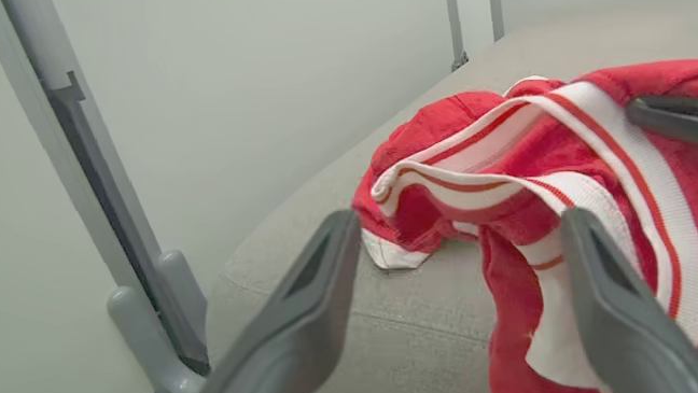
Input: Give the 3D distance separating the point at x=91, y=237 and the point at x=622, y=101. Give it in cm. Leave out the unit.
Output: 68.1
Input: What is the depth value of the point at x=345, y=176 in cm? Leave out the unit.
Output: 61.6
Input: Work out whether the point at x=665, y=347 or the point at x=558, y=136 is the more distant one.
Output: point at x=558, y=136
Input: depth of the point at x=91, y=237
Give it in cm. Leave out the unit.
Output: 71.3
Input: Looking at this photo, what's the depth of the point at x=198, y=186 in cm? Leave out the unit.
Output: 83.4
